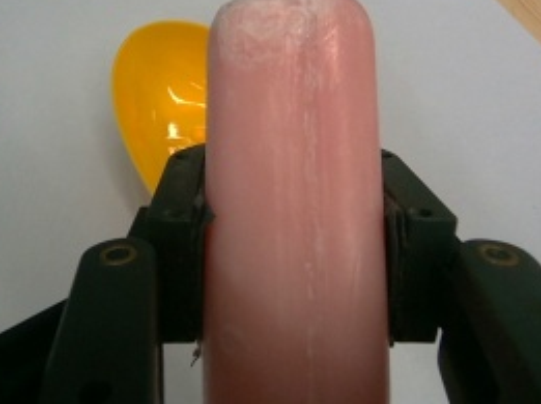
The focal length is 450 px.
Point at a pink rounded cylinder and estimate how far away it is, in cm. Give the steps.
Pixel: (295, 326)
Opposite edges: (208, 195), (380, 195)
Apparent size = 380 - 208 = 172 px
Real size: about 2.9 cm
Distance from the camera = focal length * real size / apparent size = 450 * 2.9 / 172 = 7.6 cm
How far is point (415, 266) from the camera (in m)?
0.074
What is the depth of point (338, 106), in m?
0.075
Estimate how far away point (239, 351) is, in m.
0.073
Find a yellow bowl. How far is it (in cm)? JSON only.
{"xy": [158, 88], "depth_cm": 20.6}
